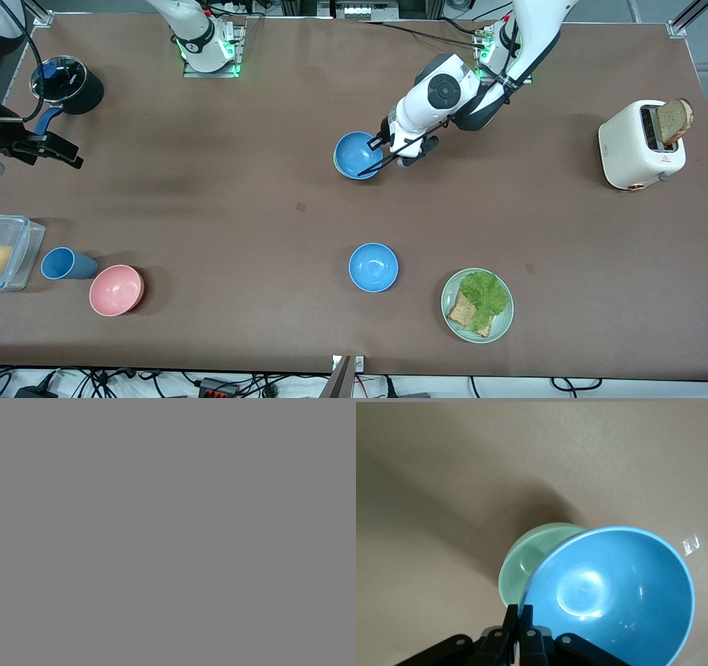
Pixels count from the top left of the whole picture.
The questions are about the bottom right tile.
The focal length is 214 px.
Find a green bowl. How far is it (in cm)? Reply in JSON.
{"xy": [521, 564], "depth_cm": 24.6}
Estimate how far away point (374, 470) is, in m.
0.207
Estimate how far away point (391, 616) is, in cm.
28.8
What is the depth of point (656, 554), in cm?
16.4
